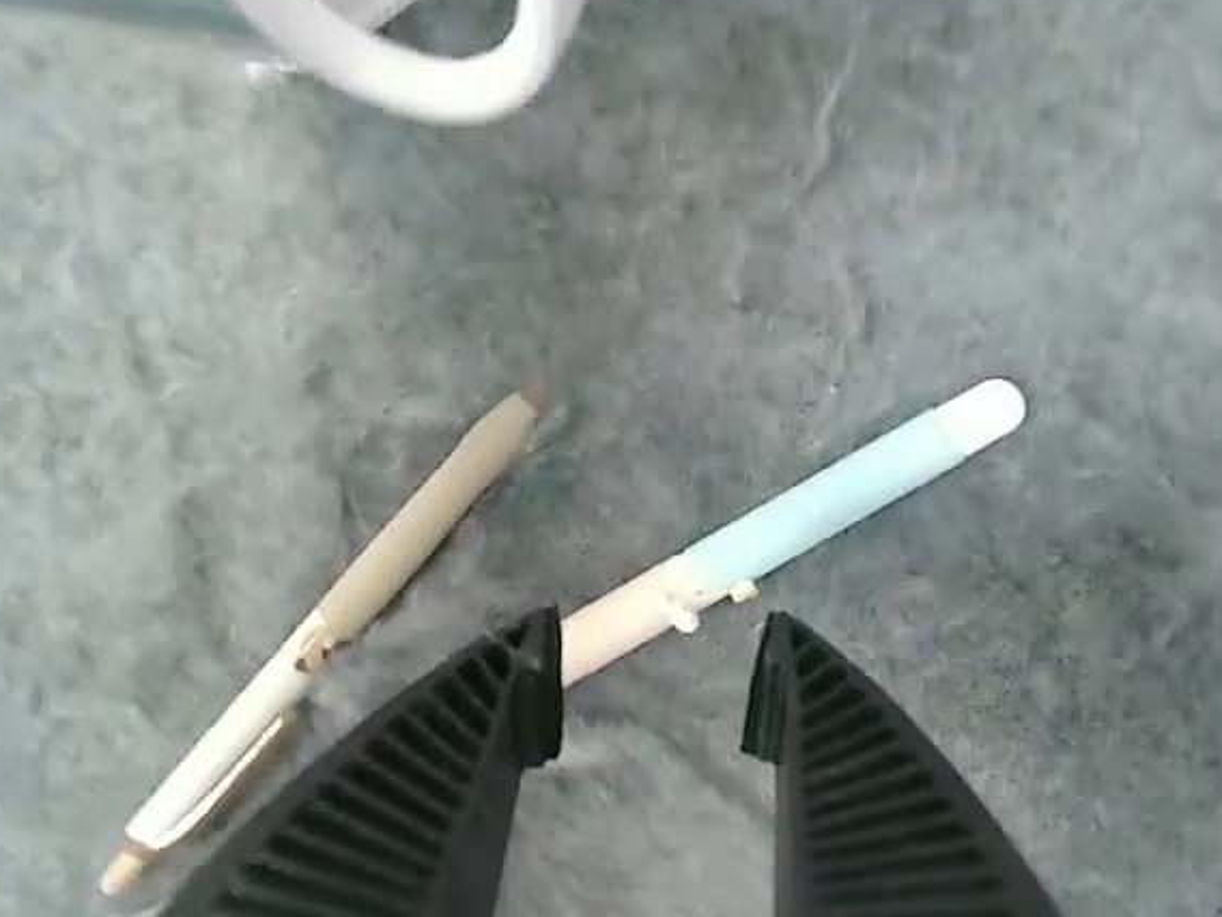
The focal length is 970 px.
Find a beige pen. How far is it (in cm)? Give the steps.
Location: (229, 745)
Opposite edges: (104, 892), (538, 391)
Apparent size = sqrt((538 - 104)**2 + (892 - 391)**2) = 663 px
Actual size ~ 15.0 cm
Depth = focal length * actual size / apparent size = 970 * 15.0 / 663 = 21.9 cm
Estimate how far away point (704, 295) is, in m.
0.21
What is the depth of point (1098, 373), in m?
0.19
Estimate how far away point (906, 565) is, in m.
0.19
